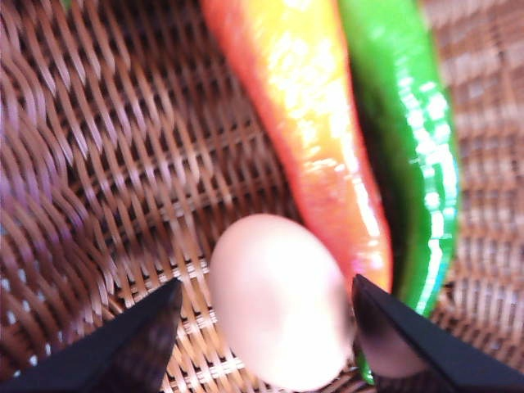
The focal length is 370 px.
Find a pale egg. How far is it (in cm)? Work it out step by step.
Pixel: (277, 304)
Endpoints: (217, 317), (344, 288)
Span in the image = √((344 − 217)² + (317 − 288)²) = 130 px
True span ≈ 4.2 cm
Depth = focal length × true span / span in the image = 370 × 4.2 / 130 = 12.0 cm
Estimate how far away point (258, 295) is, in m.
0.112
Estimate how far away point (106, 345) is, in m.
0.082
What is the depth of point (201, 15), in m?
0.135
